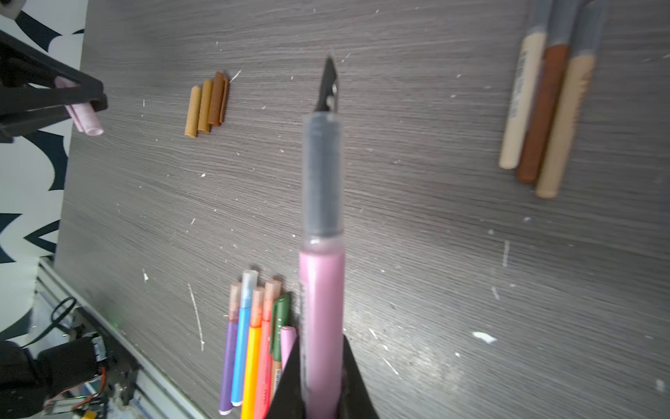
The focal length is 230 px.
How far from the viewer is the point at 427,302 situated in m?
0.18

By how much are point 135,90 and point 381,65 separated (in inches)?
16.18

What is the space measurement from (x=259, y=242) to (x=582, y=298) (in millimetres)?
259

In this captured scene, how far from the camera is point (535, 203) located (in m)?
0.16

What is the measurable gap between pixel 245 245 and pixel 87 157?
439 mm

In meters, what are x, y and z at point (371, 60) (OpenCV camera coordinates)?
(0.043, -0.127, 0.211)

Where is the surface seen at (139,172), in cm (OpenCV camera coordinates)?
(-29.4, -5.8, 37.3)

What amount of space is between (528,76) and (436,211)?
0.10 m

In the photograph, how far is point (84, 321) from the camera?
16.17 inches

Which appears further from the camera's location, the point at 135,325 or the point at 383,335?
the point at 135,325

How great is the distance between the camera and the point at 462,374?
17.1cm

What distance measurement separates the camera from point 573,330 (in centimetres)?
14.6

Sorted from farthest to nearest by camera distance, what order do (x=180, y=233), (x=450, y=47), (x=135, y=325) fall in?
(x=135, y=325), (x=180, y=233), (x=450, y=47)

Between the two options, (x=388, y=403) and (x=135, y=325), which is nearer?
(x=388, y=403)

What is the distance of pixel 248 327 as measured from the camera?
245 millimetres

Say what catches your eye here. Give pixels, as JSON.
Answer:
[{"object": "pink pen", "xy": [322, 290]}]

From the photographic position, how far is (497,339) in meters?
0.16

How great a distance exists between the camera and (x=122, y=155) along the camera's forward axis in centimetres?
39.7
